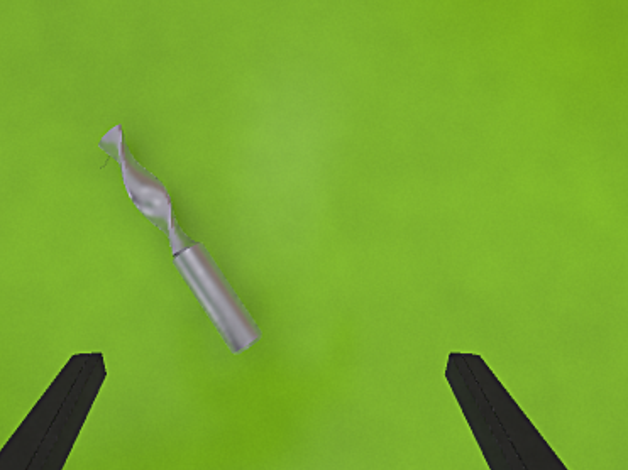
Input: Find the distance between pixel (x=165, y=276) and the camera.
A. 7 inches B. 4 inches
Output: A
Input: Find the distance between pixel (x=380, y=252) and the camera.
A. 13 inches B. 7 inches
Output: B
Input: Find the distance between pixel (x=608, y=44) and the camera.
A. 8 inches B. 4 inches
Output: A
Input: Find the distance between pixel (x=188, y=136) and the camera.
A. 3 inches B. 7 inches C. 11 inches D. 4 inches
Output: B
